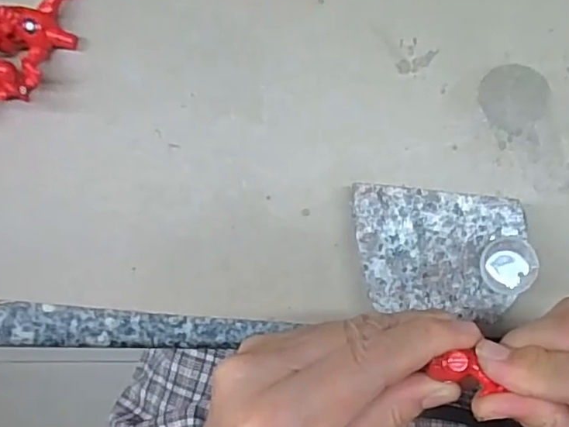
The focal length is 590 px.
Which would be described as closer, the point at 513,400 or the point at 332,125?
the point at 513,400

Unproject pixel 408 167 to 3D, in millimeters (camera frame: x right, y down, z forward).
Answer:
(63, -22, 295)

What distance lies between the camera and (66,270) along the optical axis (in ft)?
1.017

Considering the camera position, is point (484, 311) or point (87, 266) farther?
point (87, 266)

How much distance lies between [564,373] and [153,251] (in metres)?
0.200

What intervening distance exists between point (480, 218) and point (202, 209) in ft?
0.437

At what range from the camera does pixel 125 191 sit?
30.4cm

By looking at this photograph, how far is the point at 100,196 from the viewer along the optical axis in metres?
0.307

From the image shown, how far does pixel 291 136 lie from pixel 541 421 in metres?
0.181

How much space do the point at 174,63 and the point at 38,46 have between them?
0.197ft

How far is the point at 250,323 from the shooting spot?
0.305m

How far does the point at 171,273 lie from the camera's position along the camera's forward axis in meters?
0.299

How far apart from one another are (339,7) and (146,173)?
12.3cm

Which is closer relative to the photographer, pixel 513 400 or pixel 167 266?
pixel 513 400

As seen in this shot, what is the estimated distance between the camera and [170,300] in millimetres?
298

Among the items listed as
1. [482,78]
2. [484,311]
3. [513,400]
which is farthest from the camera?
[482,78]

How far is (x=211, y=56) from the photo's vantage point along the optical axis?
1.015 feet

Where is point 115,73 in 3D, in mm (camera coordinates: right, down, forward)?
(-76, -63, 316)

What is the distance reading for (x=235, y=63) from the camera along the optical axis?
30.9cm

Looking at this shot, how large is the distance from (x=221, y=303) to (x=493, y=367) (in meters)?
0.148

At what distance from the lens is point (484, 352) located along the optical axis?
194 millimetres

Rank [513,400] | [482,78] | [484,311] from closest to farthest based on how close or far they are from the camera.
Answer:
[513,400] < [484,311] < [482,78]

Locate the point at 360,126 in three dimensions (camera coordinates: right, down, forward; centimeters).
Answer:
(3.9, -4.2, 30.0)
